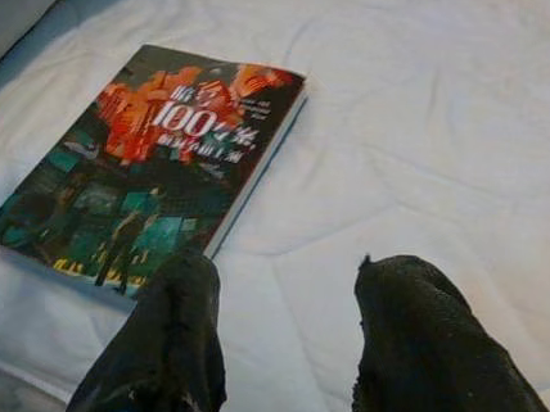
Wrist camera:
Work out how far the book at (x=149, y=158) is from the camera's viewpoint.
349 millimeters
Who's farther from the camera here, the spot at pixel (x=282, y=42) or the spot at pixel (x=320, y=380)?
The spot at pixel (x=282, y=42)
The spot at pixel (x=477, y=40) and the spot at pixel (x=296, y=380): which of them is farther from the lens?
The spot at pixel (x=477, y=40)
Based on this photo, what's the distance between the book at (x=149, y=158) and the spot at pixel (x=13, y=274)?
116 millimeters
Say the depth of the spot at pixel (x=180, y=245).
306 millimeters
Tell me the distance between the camera and the spot at pixel (x=13, y=274).
319 millimeters
Depth reading at the spot at pixel (x=297, y=311)?
289 millimeters
